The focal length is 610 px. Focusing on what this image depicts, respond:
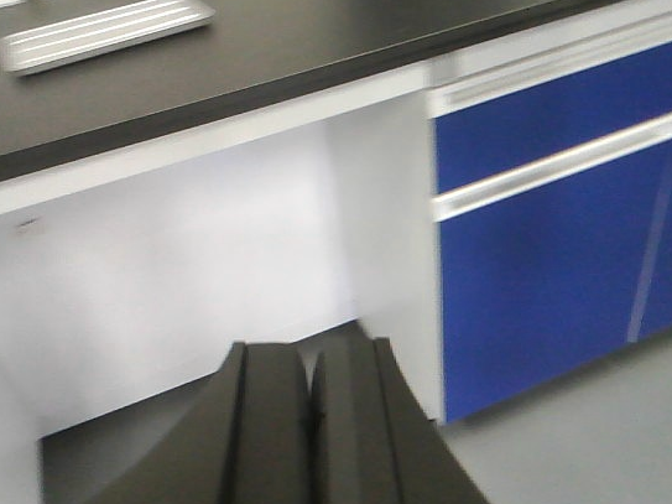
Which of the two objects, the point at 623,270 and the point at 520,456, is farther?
the point at 520,456

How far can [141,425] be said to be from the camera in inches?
48.20

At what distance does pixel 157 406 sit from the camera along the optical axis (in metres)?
1.252

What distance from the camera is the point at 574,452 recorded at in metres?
1.044

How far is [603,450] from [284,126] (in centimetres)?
78.7

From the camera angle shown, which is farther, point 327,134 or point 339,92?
point 327,134

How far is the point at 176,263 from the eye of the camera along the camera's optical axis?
1.124m

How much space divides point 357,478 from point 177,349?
122.6 centimetres

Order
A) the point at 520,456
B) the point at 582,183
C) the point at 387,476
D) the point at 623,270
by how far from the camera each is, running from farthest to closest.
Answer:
the point at 520,456 > the point at 623,270 > the point at 582,183 > the point at 387,476

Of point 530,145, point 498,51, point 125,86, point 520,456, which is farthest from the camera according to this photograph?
point 520,456

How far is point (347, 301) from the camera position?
4.435 ft

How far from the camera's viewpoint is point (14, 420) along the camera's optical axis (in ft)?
3.513

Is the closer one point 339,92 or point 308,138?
point 339,92

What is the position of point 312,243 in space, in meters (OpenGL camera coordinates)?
(-0.046, 0.017, -1.220)

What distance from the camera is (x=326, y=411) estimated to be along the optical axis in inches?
3.66

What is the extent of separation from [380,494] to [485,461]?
1057 millimetres

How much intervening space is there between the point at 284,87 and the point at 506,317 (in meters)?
0.522

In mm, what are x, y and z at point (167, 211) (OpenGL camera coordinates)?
(-294, 71, -1054)

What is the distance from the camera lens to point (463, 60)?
0.643 metres

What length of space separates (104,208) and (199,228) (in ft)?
0.560

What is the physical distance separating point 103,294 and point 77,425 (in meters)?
0.329

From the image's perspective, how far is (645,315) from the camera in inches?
41.78

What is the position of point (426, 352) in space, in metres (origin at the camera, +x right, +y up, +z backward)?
(0.141, -0.156, -0.968)
